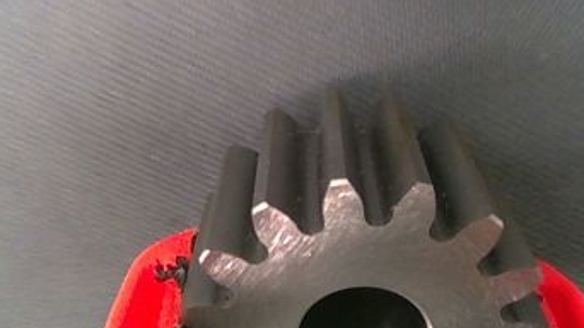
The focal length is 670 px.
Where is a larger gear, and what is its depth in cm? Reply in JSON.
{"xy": [344, 308], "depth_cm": 8.6}
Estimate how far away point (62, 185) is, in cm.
10.5
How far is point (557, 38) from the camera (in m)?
0.092
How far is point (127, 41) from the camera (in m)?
0.093
